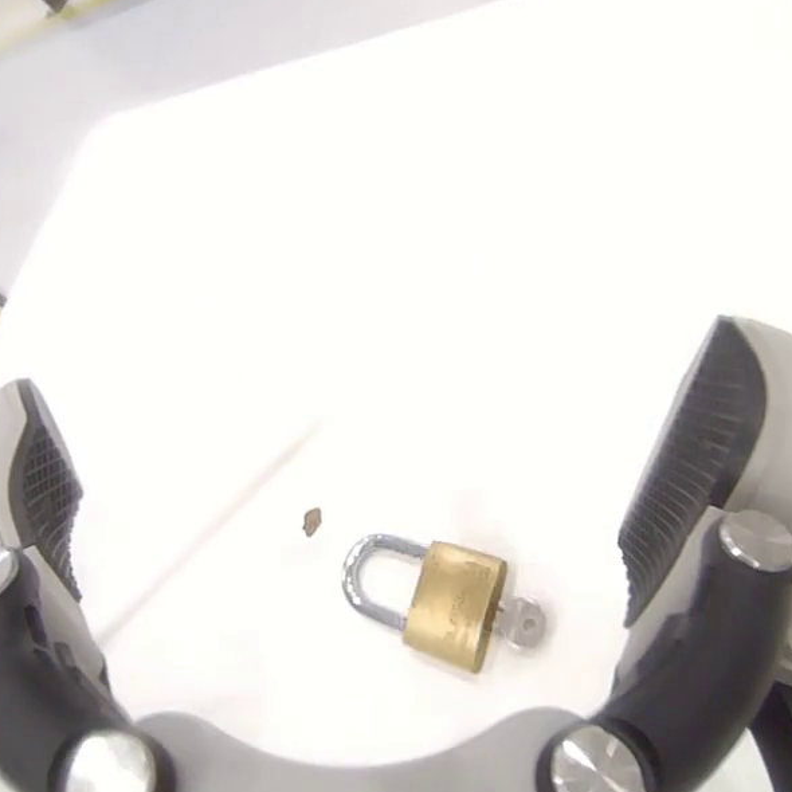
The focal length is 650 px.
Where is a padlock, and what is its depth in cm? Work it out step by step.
Location: (457, 610)
Endpoints: (426, 653), (461, 546)
Span in pixels = sqrt((461 - 426)^2 + (653 - 546)^2) = 113 px
Physical span ≈ 4.5 cm
Depth = focal length * physical span / span in pixels = 650 * 4.5 / 113 = 25.9 cm
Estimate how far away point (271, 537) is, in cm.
33.3
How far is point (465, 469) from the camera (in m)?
0.293
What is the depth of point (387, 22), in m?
1.592
